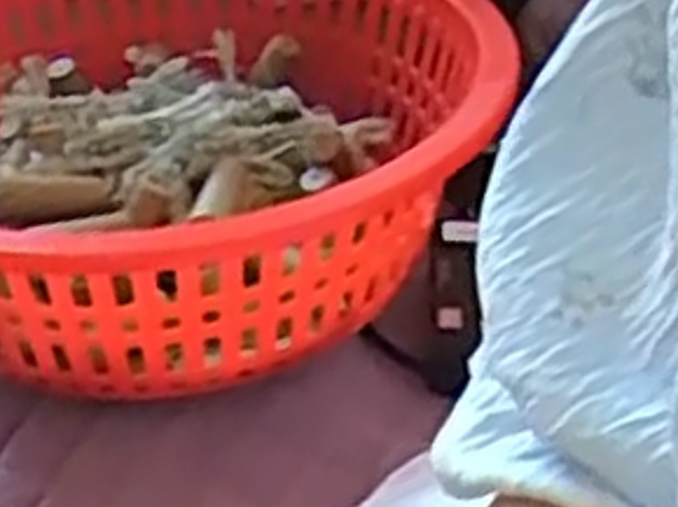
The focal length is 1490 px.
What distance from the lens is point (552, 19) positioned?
80.6cm

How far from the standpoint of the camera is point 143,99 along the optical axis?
71.1cm

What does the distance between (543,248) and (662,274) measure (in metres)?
0.03

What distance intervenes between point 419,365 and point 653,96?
1.134 ft

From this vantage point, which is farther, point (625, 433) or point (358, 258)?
point (358, 258)

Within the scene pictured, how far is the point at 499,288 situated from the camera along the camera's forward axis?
0.34 m

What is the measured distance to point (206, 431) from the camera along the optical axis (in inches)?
25.30

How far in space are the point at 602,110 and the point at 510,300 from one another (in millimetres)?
47

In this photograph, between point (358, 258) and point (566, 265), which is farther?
point (358, 258)

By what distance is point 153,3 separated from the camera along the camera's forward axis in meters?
0.82

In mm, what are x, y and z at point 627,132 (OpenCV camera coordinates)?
(63, -27, 336)

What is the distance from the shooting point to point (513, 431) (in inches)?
14.32

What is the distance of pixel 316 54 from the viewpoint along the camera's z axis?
765mm

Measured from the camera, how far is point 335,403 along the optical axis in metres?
0.65

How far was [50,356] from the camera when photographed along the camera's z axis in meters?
0.60

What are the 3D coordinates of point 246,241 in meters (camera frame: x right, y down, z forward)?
(-0.033, -0.004, 0.539)

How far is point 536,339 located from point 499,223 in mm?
30

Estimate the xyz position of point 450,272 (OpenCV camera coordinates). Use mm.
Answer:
(48, 8, 665)

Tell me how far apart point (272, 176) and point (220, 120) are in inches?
1.41

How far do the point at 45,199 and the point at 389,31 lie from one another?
20.2cm
